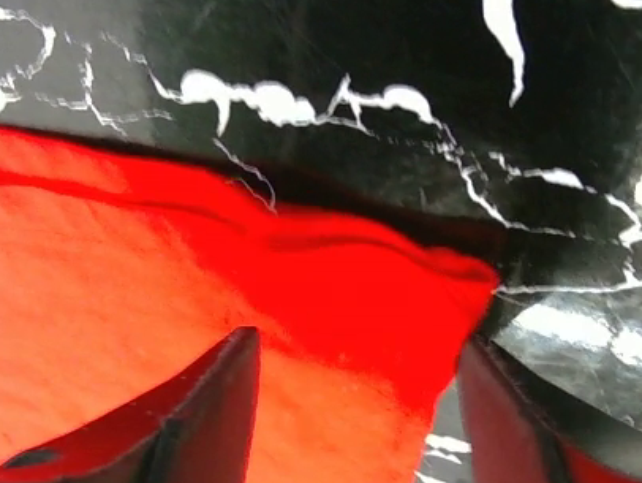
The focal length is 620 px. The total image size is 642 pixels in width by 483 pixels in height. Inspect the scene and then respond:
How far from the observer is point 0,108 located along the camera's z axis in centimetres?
15.0

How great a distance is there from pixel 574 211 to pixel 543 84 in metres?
0.027

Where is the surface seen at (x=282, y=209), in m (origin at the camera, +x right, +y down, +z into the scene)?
(-0.009, -0.007, 0.142)

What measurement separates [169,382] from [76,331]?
0.098 m

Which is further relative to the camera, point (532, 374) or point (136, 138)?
point (136, 138)

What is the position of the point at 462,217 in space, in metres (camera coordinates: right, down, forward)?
(0.030, -0.005, 0.128)

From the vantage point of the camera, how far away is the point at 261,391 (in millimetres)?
181

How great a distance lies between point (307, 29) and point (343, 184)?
33 millimetres

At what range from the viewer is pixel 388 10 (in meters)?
0.108

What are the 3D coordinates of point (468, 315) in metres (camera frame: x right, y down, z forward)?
(0.034, 0.017, 0.141)

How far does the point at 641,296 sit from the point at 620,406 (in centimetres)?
3.5

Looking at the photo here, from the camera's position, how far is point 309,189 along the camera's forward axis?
5.37 inches

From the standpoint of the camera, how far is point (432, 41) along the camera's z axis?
109mm

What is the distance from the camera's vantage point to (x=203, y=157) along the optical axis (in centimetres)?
14.0

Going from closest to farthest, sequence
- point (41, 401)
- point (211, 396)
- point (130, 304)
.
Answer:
point (211, 396)
point (130, 304)
point (41, 401)

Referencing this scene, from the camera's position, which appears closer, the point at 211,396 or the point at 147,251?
the point at 211,396

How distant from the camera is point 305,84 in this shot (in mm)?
122

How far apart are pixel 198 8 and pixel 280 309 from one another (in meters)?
0.073

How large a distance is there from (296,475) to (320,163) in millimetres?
119

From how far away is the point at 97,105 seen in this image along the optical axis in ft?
0.463

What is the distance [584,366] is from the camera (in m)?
0.141

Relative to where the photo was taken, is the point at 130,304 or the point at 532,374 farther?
the point at 130,304

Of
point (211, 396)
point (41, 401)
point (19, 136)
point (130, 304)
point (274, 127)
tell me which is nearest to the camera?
point (211, 396)
